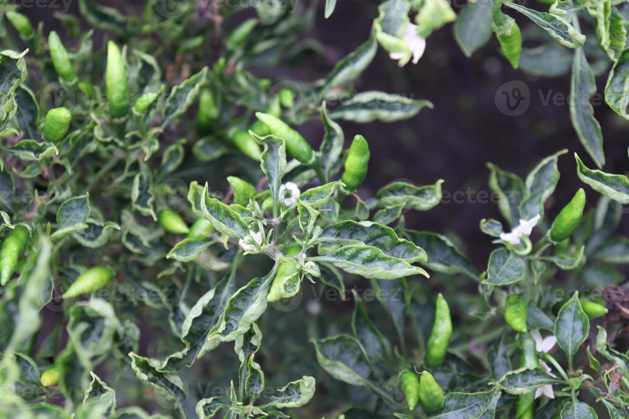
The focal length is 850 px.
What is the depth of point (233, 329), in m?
0.31
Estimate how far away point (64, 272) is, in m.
0.35
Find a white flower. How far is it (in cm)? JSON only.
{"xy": [544, 349], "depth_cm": 34.6}
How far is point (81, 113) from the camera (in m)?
0.35
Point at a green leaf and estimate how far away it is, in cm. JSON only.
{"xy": [585, 106], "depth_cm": 34.7}
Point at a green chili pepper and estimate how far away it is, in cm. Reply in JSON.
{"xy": [116, 81], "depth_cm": 33.9}
